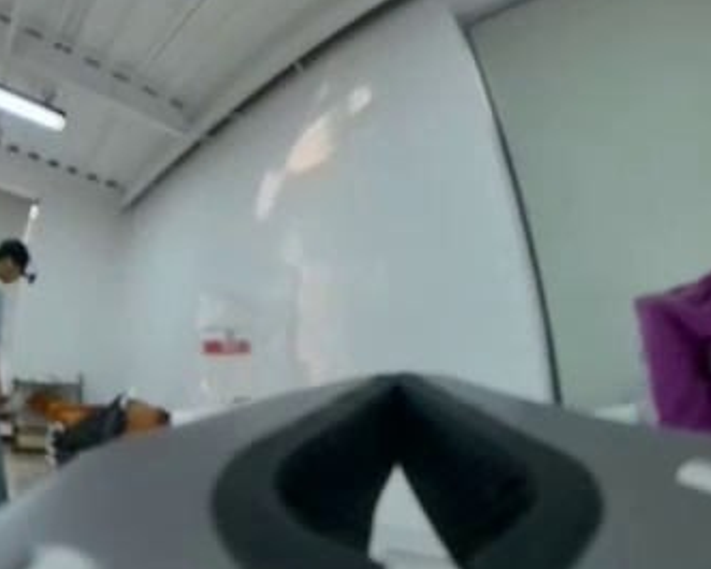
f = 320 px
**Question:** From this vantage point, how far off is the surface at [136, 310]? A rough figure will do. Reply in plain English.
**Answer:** Close to 2.8 m.

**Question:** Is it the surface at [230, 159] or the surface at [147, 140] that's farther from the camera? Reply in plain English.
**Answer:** The surface at [147, 140] is the more distant one.

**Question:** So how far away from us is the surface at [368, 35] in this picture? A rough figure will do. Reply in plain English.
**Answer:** It's roughly 1.4 m from the lens.

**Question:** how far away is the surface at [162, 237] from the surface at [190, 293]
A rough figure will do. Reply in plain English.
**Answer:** About 0.9 m, straight-line.

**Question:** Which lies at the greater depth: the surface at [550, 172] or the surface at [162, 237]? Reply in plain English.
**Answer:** The more distant is the surface at [162, 237].

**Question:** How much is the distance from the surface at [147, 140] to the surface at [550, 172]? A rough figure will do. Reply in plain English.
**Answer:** Roughly 3.3 m in a straight line.

